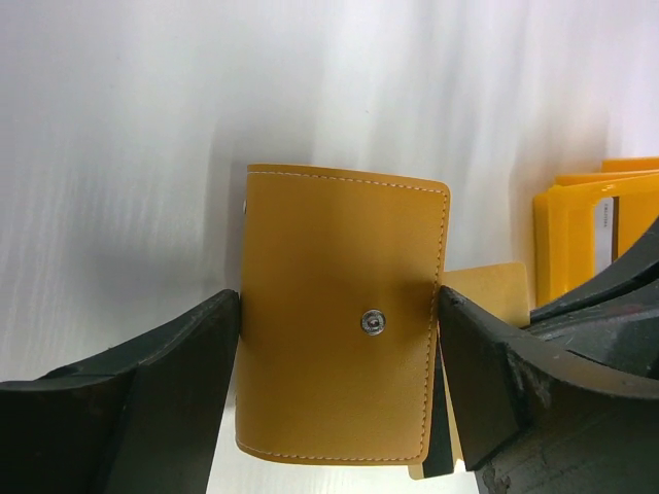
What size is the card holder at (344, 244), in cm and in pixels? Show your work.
Physical size ≈ 10.1 cm
Edge pixels: (327, 463), (349, 171)
Size in the image = √((349 - 327)² + (463 - 171)²) = 293 px
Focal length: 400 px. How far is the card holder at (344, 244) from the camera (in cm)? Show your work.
Distance from the camera = focal length × physical size / size in the image = 400 × 10.1 / 293 = 13.8 cm
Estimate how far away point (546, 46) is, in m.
0.291
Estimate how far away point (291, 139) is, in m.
0.171
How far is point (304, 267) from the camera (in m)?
0.133
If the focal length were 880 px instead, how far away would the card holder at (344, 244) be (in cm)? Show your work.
Distance from the camera = focal length × physical size / size in the image = 880 × 10.1 / 293 = 30.3 cm
